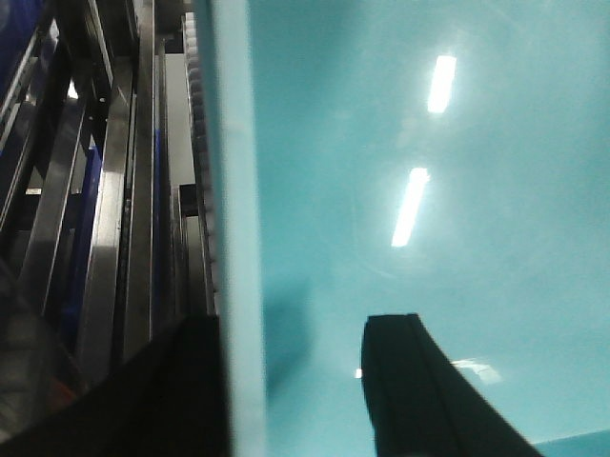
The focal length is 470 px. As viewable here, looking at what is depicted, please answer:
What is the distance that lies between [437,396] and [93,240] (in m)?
0.43

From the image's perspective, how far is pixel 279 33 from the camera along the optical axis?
0.15 metres

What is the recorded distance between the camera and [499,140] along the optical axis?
0.17 m

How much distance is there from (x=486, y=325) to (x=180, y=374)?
0.14m

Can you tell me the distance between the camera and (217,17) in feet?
0.22

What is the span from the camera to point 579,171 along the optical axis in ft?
0.58

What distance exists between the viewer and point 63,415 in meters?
0.07

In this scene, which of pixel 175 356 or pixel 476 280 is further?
pixel 476 280

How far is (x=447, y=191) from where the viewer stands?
0.564 ft

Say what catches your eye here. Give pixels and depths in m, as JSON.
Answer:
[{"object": "blue bin", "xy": [430, 191], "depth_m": 0.172}]

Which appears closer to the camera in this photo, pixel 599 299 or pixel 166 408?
pixel 166 408

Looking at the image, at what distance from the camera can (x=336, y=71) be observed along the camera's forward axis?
15.7 cm

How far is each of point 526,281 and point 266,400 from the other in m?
0.11

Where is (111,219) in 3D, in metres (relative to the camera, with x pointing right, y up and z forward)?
(-0.182, -0.012, 0.473)

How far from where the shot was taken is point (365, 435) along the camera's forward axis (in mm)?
178

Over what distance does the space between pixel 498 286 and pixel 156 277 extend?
31.6 cm

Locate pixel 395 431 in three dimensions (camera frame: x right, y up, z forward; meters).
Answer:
(0.015, -0.033, 0.070)

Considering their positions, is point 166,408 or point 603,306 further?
point 603,306
